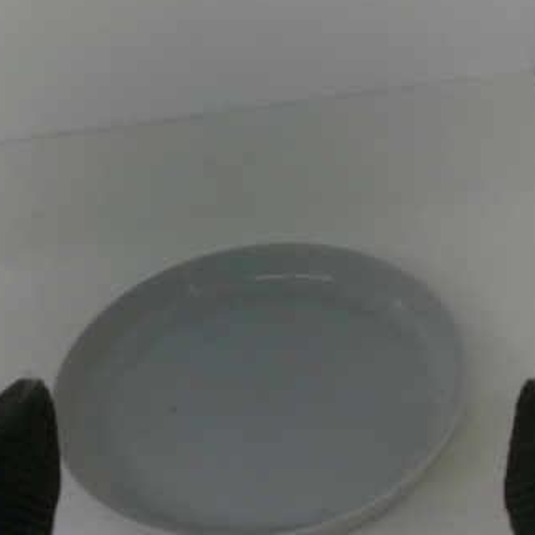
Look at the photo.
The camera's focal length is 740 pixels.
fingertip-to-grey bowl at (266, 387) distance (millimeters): 226
